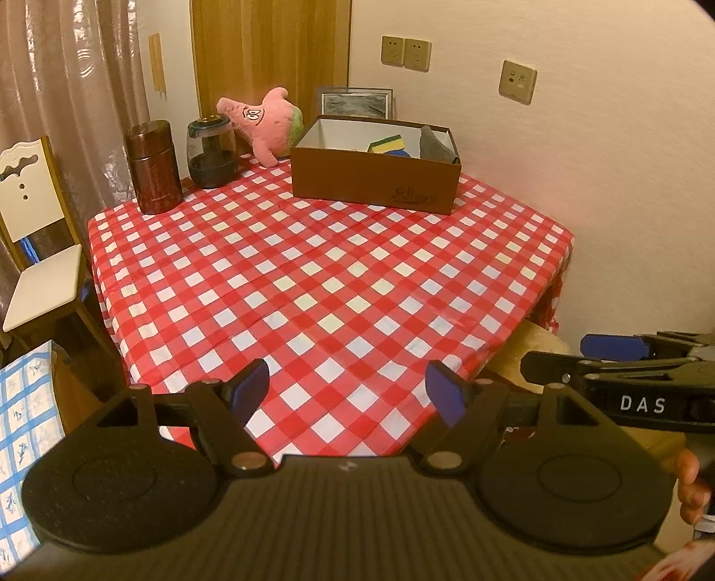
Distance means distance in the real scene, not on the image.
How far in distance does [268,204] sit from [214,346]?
0.359 metres

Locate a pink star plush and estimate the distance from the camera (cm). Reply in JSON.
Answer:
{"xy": [264, 121], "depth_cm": 73.6}

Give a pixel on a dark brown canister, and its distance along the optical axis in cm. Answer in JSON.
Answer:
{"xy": [153, 168], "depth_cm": 57.7}

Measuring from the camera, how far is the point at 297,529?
0.042 metres

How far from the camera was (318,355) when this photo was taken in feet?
1.363

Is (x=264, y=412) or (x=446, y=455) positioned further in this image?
(x=264, y=412)

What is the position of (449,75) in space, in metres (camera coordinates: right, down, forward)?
(0.259, -0.536, 0.697)

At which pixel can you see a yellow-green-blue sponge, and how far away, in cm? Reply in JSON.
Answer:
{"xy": [388, 144], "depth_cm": 65.9}

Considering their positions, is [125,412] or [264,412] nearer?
[125,412]

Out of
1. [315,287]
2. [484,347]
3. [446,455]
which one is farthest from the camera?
[315,287]

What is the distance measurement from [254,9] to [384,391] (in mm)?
892

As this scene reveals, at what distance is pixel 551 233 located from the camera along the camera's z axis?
2.099 ft

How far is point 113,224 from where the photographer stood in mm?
608

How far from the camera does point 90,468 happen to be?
46mm

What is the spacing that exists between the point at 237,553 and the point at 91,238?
78.3 cm

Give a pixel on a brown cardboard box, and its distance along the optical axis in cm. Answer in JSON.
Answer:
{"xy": [376, 179], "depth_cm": 63.4}

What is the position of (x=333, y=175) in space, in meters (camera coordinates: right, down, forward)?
(-0.028, -0.221, 0.643)

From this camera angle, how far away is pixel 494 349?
1.410 ft

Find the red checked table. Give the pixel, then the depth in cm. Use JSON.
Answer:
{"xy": [322, 277], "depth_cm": 52.1}

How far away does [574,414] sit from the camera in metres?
0.072

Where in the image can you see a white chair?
(49, 285)

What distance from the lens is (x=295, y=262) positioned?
545 millimetres

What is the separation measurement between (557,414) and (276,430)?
0.323m
